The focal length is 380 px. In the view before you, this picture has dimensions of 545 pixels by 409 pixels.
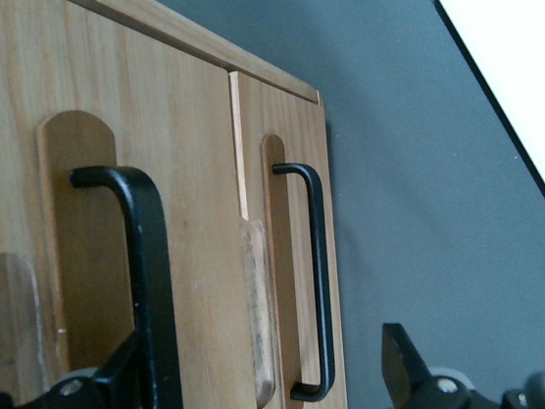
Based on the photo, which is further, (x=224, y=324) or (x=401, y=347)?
(x=224, y=324)

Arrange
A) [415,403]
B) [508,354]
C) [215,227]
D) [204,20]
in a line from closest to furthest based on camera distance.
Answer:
[415,403], [215,227], [508,354], [204,20]

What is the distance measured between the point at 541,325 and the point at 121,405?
0.34m

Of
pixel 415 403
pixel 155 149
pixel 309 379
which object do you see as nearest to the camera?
pixel 415 403

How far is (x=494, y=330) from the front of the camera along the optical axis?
325 mm

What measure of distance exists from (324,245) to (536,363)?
0.22m

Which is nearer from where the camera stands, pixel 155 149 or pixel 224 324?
pixel 155 149

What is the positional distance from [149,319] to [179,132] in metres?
0.10

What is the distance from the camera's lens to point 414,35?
1.097 feet

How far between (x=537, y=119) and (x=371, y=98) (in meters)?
0.14

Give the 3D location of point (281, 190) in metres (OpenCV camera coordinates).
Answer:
(0.007, -0.010, 0.276)

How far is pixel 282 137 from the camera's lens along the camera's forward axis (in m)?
0.29

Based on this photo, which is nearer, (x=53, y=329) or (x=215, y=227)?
(x=53, y=329)

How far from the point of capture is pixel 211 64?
0.22 metres

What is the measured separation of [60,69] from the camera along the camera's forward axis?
14.0 centimetres

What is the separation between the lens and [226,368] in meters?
0.22

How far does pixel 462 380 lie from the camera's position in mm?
94

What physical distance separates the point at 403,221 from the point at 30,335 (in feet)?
1.01

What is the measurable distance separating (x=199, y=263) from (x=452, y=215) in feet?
0.79

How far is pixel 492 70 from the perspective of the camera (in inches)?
11.97

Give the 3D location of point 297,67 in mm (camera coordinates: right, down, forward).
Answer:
(26, -144, 394)

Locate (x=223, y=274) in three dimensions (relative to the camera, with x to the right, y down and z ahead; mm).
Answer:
(-28, 40, 220)

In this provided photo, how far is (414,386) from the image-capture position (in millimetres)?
98
